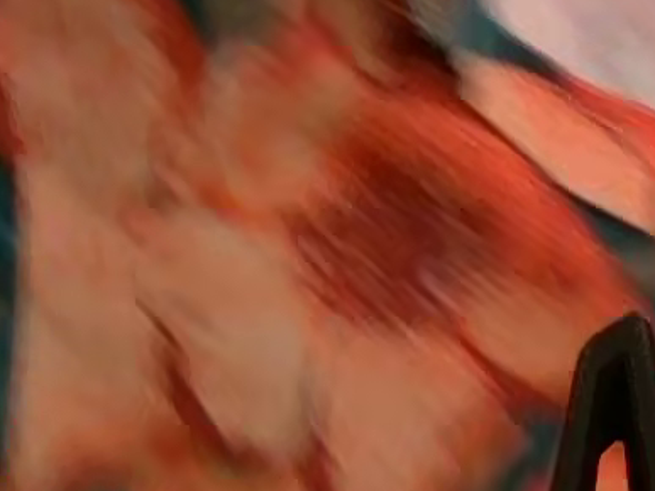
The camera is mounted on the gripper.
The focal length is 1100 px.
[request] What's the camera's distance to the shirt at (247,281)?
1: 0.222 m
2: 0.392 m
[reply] 1
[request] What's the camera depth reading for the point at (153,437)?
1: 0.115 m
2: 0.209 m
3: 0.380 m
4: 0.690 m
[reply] 2
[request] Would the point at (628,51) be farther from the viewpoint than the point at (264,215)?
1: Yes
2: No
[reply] 1
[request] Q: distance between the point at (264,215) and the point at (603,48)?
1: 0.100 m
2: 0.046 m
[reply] 1
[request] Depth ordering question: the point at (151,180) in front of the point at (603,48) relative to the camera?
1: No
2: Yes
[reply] 2
